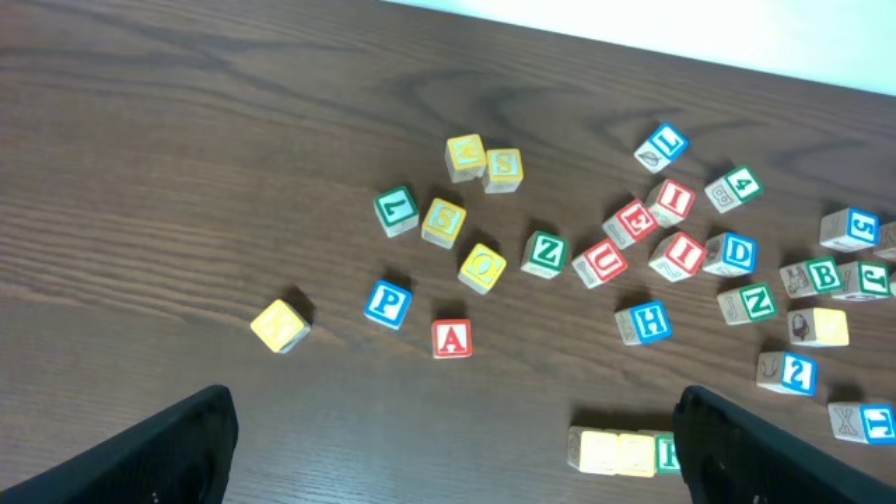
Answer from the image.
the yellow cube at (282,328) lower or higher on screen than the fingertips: higher
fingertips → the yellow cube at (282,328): 11.3 in
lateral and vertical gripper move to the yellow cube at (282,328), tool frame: left: 5.1 in, then down: 5.3 in
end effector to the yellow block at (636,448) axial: 7.0 in
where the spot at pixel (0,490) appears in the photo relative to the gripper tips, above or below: below
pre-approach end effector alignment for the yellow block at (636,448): right: 5.7 in, then down: 8.7 in
